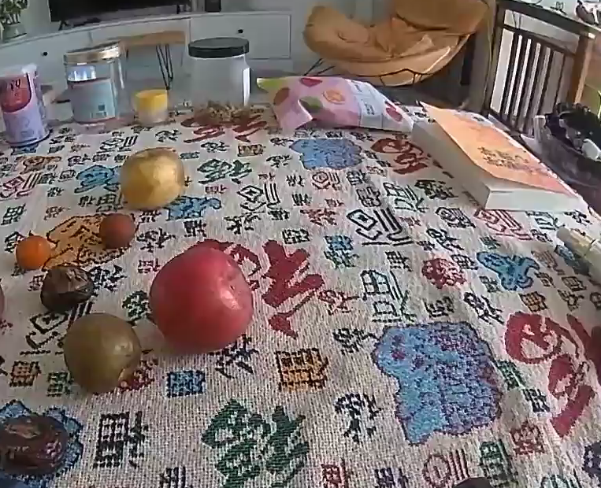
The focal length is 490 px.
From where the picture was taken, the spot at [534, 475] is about 0.24 metres away.
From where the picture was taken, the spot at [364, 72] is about 1.95 metres away.
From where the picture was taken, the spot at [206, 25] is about 2.70 metres away.
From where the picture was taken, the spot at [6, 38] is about 2.50 metres away.
